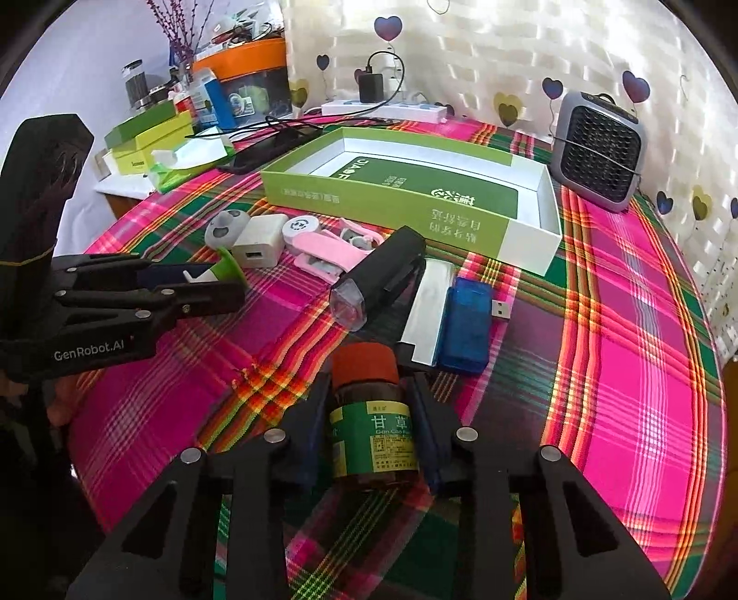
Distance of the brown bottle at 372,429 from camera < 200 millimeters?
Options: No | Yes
Yes
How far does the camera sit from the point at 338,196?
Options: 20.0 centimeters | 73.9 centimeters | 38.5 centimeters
20.0 centimeters
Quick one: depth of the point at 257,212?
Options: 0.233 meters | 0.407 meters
0.233 meters
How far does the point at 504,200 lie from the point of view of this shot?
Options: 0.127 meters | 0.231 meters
0.231 meters
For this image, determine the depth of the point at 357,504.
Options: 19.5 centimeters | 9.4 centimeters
9.4 centimeters
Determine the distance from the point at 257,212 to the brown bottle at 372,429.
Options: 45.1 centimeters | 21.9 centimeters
21.9 centimeters
